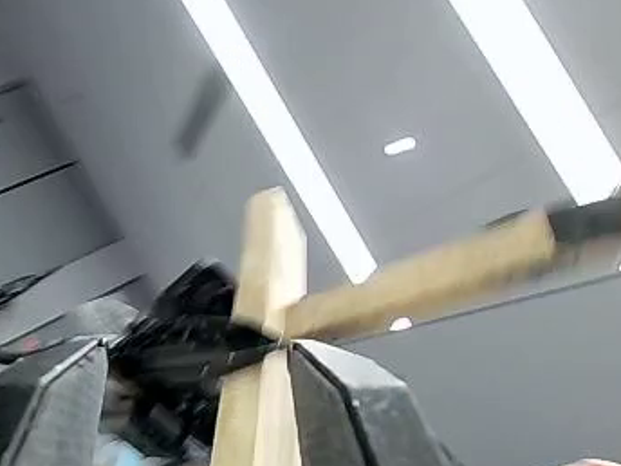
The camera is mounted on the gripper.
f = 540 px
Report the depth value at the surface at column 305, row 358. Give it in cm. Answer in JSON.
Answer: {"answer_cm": 8.6}
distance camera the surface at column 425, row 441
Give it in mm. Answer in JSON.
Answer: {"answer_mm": 64}
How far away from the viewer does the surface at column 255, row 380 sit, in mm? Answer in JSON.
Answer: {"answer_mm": 197}
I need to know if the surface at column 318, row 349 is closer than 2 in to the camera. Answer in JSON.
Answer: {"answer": false}
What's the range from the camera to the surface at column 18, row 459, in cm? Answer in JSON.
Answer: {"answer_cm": 5.5}
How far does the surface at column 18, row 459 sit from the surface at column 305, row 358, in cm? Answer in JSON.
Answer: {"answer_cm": 4.5}
